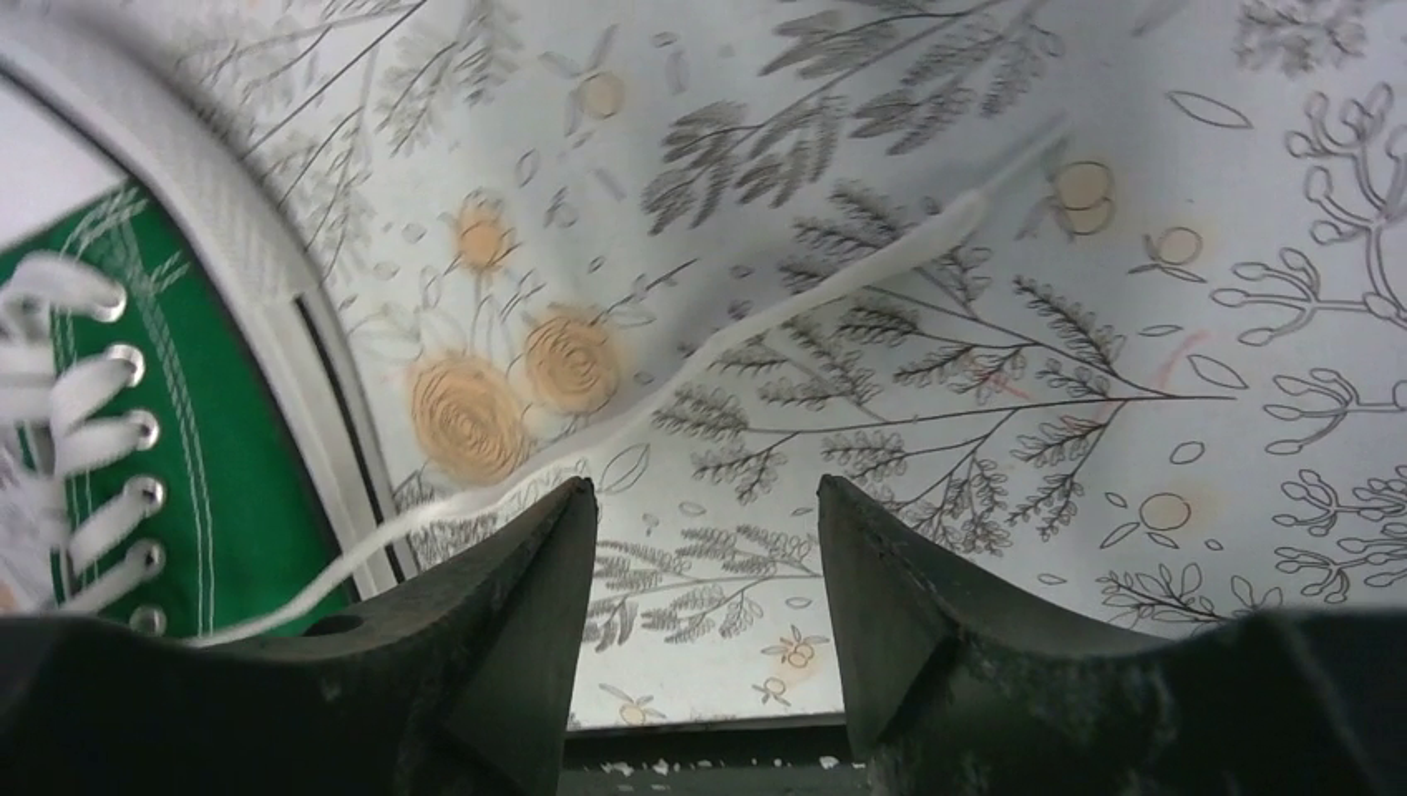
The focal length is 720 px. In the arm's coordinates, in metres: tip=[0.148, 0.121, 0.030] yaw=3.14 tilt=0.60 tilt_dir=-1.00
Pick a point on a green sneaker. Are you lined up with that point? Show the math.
Green sneaker: at (193, 480)
Where the gripper would land if lowered vertically: (749, 438)
Error right in the picture ≈ -0.143 m
Error up in the picture ≈ -0.016 m
Picture right, in the arm's axes = (cos(yaw), sin(yaw)) = (cos(3.14), sin(3.14)) = (-1.000, 0.002)
Picture up, in the arm's axes = (-sin(yaw), cos(yaw)) = (-0.002, -1.000)
Move = error right × picture right + error up × picture up = -0.143 × (-1.000, 0.002) + (-0.016) × (-0.002, -1.000) = (0.143, 0.016) m
Target = tip + move = (0.148, 0.121) + (0.143, 0.016) = (0.291, 0.137) m
Distance to move = √(0.143² + 0.016²) = 0.144 m
Lined up (within 0.02 m)? 0.144 ≥ 0.02, so no
